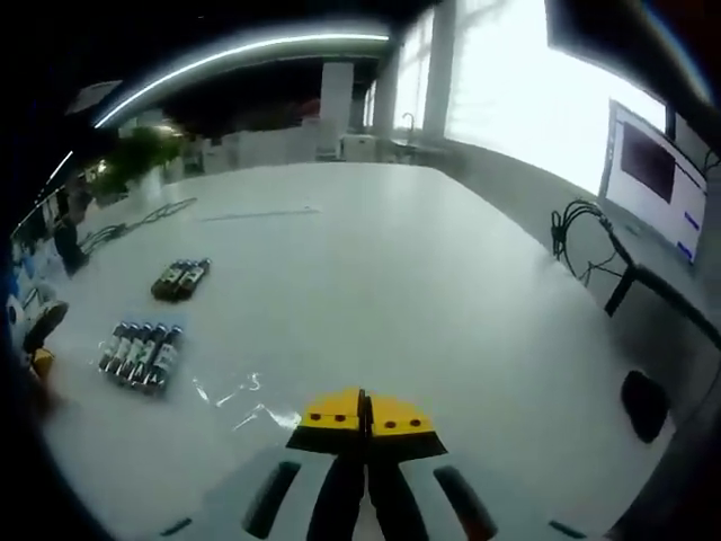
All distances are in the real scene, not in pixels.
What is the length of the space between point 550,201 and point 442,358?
990 millimetres

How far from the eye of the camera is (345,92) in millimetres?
3397

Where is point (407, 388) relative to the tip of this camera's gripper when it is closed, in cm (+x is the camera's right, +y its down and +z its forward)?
(1.5, 3.0, 4.1)

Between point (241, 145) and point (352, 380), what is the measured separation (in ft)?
4.51

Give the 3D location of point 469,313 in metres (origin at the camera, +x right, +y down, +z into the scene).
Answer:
(0.103, 0.039, 0.240)

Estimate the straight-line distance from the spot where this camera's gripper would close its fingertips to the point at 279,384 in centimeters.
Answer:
9.5

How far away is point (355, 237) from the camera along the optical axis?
36.5 cm

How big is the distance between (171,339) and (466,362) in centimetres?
27.1

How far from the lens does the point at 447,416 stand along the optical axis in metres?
0.15

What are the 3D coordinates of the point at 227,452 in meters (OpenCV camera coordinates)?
(-0.101, 0.121, 0.108)

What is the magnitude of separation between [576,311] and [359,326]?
0.990 ft

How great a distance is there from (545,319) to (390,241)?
24.7 centimetres

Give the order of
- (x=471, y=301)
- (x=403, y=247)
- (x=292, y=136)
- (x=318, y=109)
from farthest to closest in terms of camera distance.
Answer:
(x=318, y=109)
(x=292, y=136)
(x=403, y=247)
(x=471, y=301)

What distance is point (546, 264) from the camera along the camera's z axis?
0.35 metres

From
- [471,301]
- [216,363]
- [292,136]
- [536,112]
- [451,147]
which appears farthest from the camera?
[451,147]

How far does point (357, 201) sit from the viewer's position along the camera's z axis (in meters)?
0.51

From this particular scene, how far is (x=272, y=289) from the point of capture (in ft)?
0.83

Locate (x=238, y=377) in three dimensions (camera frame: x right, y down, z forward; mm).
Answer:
(-110, 81, 161)

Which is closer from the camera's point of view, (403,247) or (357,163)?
(403,247)

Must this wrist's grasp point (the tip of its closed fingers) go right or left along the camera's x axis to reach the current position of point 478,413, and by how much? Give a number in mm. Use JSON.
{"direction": "right", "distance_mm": 69}

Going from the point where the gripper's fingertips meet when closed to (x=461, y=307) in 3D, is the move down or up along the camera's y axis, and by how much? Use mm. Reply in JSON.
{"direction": "up", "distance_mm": 23}

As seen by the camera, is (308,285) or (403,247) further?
(403,247)

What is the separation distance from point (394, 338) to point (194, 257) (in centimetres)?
32.5

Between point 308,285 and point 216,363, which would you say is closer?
point 216,363

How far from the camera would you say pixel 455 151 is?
4.940ft

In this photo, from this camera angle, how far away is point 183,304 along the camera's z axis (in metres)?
0.22

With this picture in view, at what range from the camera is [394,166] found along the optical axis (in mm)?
916
